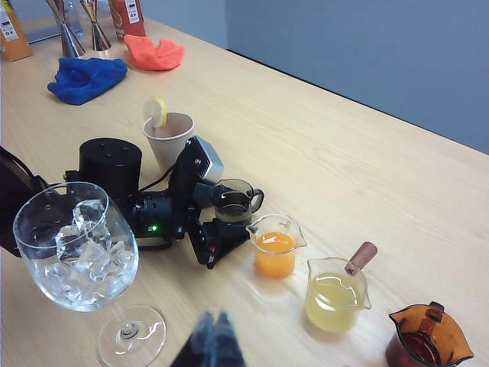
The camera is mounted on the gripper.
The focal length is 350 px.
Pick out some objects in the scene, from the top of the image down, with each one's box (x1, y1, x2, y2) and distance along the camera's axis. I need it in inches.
metal jigger: [46, 0, 85, 57], 37.0 in
metal jigger: [80, 0, 111, 51], 38.3 in
red bottle: [109, 0, 146, 41], 37.7 in
red cloth: [124, 34, 183, 70], 33.6 in
blue cloth: [47, 57, 128, 105], 30.8 in
lemon slice: [143, 96, 167, 128], 20.7 in
white paper cup: [143, 112, 195, 173], 19.6 in
glass of orange liquid: [246, 214, 306, 279], 16.5 in
amber glass pitcher: [386, 301, 474, 367], 13.7 in

